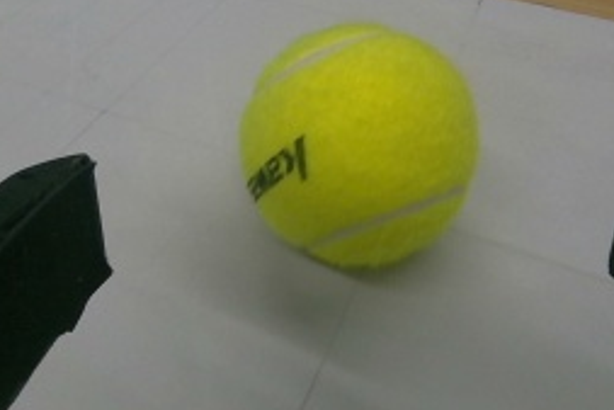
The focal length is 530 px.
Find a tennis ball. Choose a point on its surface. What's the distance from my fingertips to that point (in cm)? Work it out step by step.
Where the fingertips would meet: pixel (353, 200), depth ≈ 11.2 cm
Tennis ball: pixel (357, 129), depth ≈ 11.9 cm
Forward = object depth − fingertip depth = 11.9 − 11.2 = 0.7 cm
Right of the fingertips ≈ 0.2 cm
Down from the fingertips ≈ -1.5 cm
Straight-line distance = √(forward² + right² + down²) = √(0.7² + 0.2² + (-1.5)²) = 1.7 cm
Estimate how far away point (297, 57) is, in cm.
13.4
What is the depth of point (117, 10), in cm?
26.1
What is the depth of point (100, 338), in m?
0.146
